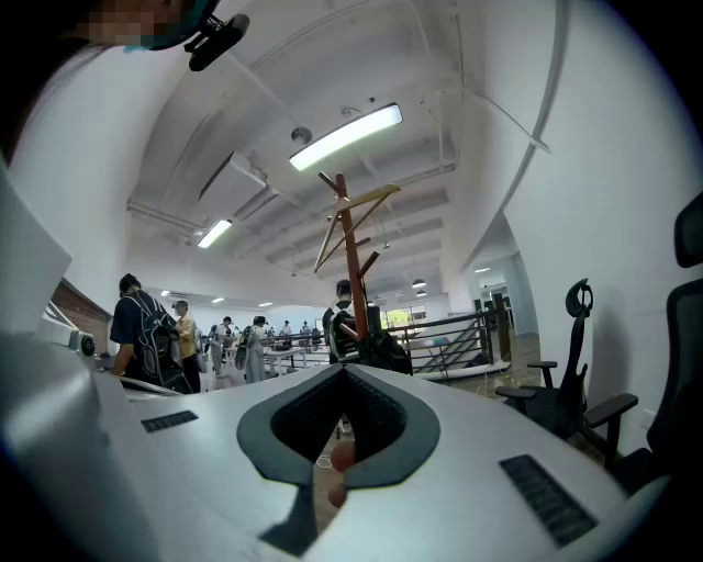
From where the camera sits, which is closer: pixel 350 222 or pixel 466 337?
pixel 350 222

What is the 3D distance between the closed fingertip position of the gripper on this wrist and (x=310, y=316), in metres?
5.127

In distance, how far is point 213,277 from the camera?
3301mm

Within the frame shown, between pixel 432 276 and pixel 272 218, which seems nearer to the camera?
pixel 272 218

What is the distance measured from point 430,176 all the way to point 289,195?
236.2 centimetres

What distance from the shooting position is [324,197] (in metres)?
2.685

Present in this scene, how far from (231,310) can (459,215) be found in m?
5.911

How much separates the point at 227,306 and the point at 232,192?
11.415 feet

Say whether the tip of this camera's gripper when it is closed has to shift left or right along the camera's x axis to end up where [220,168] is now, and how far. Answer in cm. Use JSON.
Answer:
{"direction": "left", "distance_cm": 138.0}

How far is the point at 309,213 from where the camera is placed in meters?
2.970

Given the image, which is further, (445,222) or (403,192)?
(445,222)

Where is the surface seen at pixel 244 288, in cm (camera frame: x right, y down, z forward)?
(-268.5, 18.6, 378.3)

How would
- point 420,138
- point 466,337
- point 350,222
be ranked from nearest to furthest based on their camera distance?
point 350,222, point 420,138, point 466,337

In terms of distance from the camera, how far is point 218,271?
340.0cm

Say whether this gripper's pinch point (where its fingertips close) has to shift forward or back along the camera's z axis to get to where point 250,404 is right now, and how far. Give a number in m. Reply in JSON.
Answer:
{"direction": "back", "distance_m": 0.047}

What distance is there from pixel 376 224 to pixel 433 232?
5.362 feet

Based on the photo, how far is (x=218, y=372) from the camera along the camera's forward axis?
317.3 centimetres

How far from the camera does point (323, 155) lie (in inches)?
56.62

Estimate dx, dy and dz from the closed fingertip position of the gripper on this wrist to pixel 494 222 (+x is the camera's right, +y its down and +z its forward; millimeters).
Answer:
(1896, -822, 1605)

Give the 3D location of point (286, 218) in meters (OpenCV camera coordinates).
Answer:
(-1.267, -1.214, 3.030)

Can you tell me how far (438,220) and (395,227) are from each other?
1.130m

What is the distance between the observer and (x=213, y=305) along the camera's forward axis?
367.6cm

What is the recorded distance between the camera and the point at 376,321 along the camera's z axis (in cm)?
40.6

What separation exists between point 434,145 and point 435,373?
3750 millimetres

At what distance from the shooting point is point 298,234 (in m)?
3.608

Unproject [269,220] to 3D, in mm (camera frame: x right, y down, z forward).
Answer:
(-1591, -1193, 2969)

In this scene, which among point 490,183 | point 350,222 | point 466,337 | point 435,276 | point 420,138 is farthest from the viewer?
point 435,276
